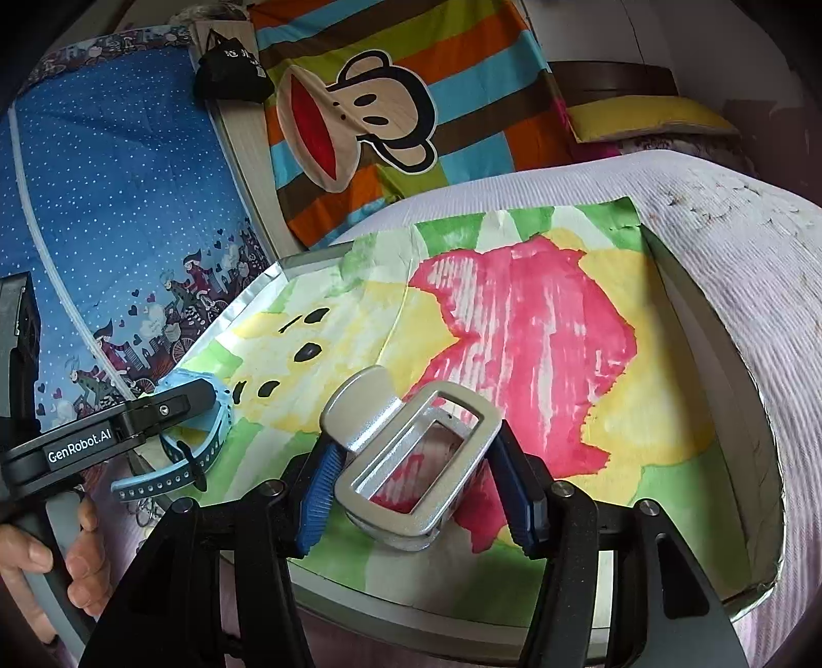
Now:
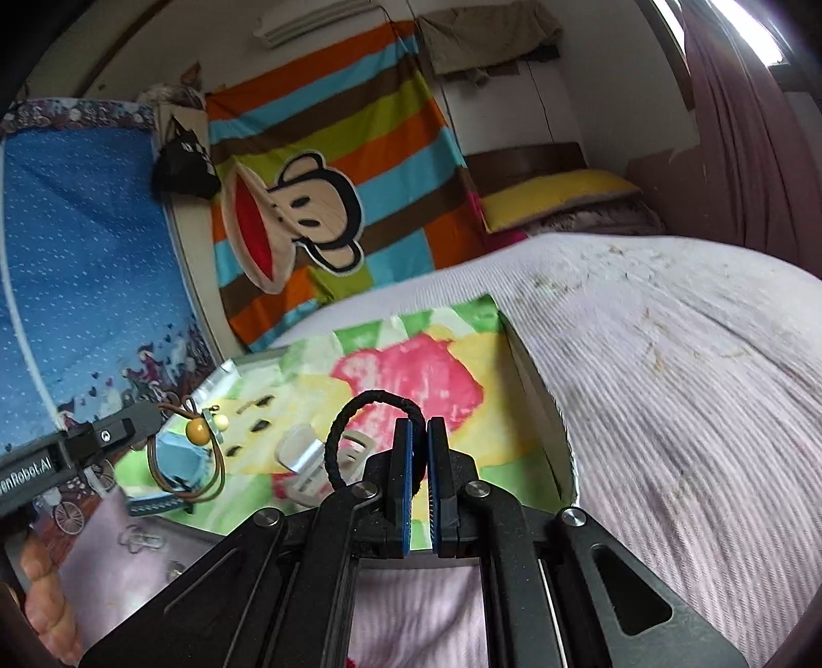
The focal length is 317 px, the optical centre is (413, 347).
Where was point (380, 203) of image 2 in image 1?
[455, 102]
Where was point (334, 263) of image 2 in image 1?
[405, 162]
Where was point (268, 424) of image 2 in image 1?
[319, 351]
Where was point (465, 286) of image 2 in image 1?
[581, 188]
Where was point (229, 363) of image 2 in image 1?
[274, 265]
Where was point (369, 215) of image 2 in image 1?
[442, 114]
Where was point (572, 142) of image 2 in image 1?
[664, 68]
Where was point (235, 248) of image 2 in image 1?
[292, 149]
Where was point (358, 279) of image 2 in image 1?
[431, 179]
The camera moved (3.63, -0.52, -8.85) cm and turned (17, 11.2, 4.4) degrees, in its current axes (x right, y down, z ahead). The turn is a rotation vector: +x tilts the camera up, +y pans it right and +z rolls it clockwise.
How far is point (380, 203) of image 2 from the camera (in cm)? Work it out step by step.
Same point in image 1: (455, 102)
Lens distortion: too large to triangulate
Depth ≈ 136.6 cm
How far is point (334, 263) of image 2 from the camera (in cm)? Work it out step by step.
Same point in image 1: (405, 162)
Lens distortion: too large to triangulate
Depth ≈ 132.4 cm
